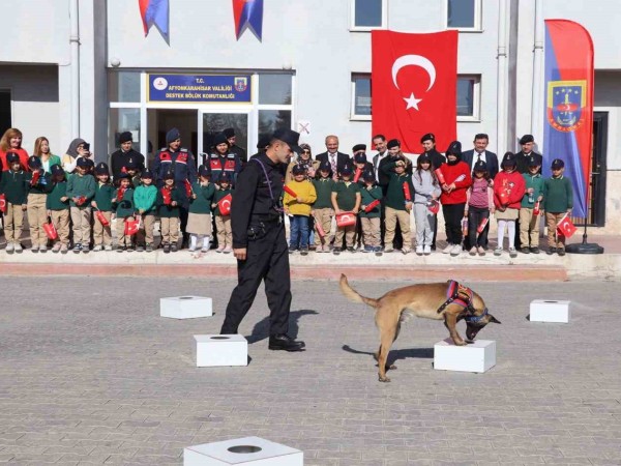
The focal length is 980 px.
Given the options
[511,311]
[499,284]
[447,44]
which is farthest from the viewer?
[447,44]

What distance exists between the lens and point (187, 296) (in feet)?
43.1

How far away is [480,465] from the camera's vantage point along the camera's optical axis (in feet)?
19.9

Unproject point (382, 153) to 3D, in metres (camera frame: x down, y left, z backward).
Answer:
(-1.46, -1.32, -17.98)

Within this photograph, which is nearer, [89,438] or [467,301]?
[89,438]

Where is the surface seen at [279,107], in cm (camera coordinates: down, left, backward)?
(-281, 68, -2189)

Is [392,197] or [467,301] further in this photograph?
[392,197]

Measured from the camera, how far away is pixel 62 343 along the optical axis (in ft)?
34.1

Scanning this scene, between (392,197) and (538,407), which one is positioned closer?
(538,407)

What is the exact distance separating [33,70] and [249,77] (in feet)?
16.4

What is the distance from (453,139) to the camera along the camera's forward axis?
20733mm

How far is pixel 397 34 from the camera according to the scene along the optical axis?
21034mm

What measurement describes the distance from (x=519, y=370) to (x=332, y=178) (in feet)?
29.6

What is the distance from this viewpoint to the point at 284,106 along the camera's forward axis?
21.9 metres

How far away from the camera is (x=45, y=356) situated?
9647 millimetres

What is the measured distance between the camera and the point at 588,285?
52.5 feet

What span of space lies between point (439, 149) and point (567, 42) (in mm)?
4229

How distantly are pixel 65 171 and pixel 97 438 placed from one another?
11296 mm

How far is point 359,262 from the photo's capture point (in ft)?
55.3

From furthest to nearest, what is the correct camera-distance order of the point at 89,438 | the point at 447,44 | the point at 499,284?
1. the point at 447,44
2. the point at 499,284
3. the point at 89,438

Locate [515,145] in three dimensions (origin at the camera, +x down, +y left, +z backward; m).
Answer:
(-1.86, -4.37, -20.73)

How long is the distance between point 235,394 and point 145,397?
0.73 metres

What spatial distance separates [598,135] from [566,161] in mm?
5682
